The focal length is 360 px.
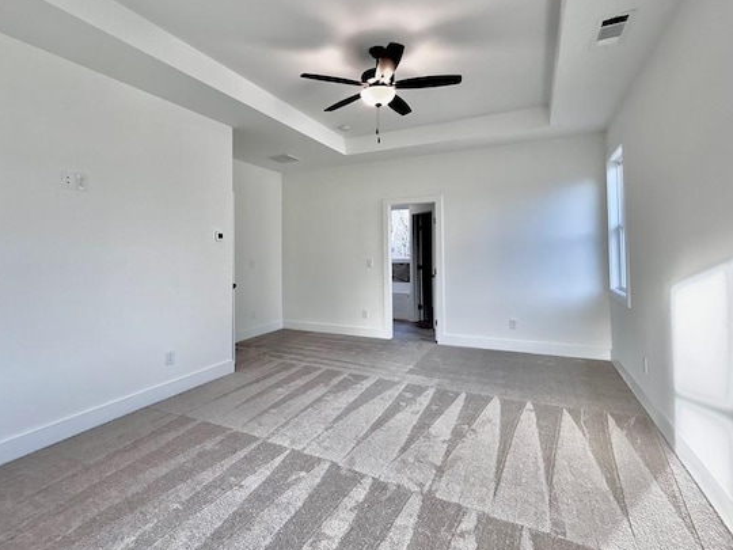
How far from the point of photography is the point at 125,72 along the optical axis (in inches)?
100

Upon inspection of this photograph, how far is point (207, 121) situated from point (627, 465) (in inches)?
168

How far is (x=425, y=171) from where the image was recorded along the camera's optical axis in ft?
17.0

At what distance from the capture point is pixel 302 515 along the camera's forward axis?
5.81 feet

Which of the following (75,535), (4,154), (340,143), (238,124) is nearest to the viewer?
(75,535)

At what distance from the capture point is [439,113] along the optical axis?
415cm

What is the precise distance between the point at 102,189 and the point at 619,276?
5.07m

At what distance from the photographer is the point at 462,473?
216 cm

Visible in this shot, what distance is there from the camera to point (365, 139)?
4923mm

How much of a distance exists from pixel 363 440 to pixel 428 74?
3041mm

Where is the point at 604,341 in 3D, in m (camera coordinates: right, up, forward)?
(2.76, -0.76, 4.46)

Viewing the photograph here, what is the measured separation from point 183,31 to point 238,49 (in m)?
0.40

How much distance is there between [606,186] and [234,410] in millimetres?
4562

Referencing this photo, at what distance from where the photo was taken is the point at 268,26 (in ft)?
7.99

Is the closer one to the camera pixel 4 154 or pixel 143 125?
pixel 4 154

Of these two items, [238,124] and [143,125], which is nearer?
[143,125]

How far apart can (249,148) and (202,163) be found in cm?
124

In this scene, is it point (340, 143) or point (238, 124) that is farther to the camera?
point (340, 143)

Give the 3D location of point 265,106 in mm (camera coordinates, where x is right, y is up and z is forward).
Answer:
(-1003, 1657, 3427)

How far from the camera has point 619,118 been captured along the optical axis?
3.60 meters

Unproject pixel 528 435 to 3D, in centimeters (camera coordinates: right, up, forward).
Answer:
(111, -110, 263)

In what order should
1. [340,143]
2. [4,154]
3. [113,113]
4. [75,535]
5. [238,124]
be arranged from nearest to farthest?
[75,535], [4,154], [113,113], [238,124], [340,143]

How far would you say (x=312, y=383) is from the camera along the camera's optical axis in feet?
11.7
